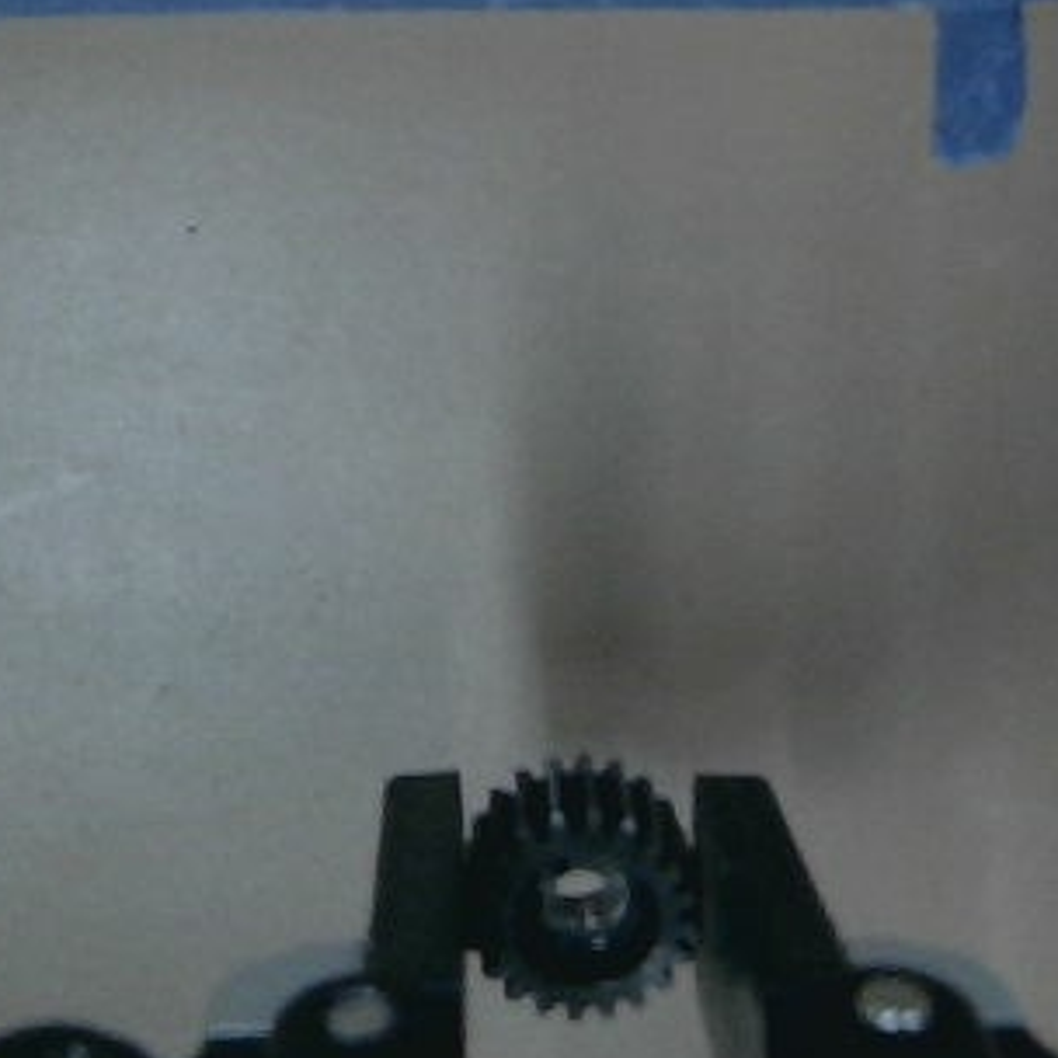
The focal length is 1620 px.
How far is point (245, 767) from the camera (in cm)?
19.1
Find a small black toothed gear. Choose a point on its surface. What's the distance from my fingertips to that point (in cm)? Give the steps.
Where the fingertips would meet: pixel (578, 878), depth ≈ 16.0 cm
Small black toothed gear: pixel (579, 861), depth ≈ 15.1 cm
Forward = object depth − fingertip depth = 15.1 − 16.0 = -0.9 cm
Right of the fingertips ≈ -0.1 cm
Down from the fingertips ≈ -0.5 cm
Distance = √(forward² + right² + down²) = √((-0.9)² + (-0.1)² + (-0.5)²) = 1.0 cm
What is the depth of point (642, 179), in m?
0.181
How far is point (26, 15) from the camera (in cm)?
18.7
